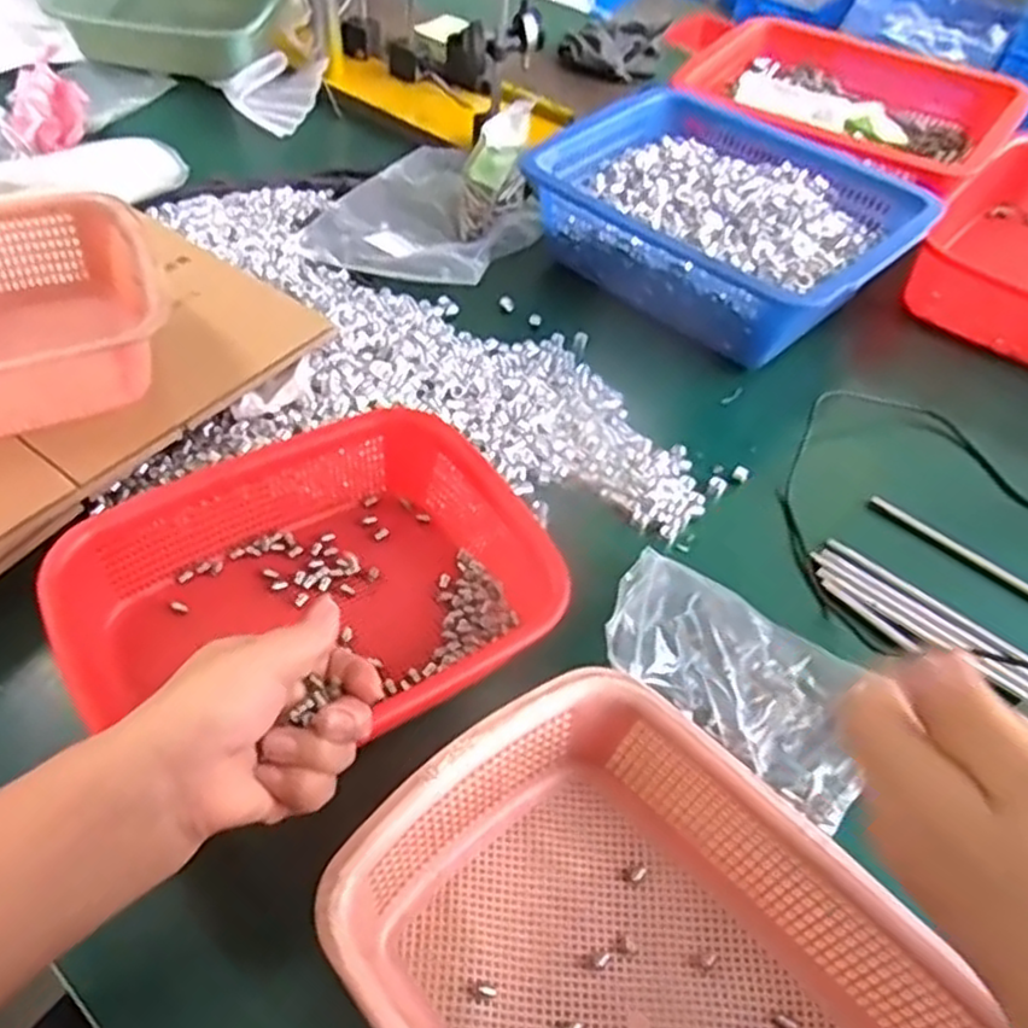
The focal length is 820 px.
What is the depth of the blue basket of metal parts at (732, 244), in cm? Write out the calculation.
Opposite edges: (550, 139), (857, 292)
True size ≈ 32.7 cm
Size in pixels = √((857 − 550)² + (292 − 139)²) = 343 px
Distance = focal length × true size / size in pixels = 820 × 32.7 / 343 = 78.2 cm
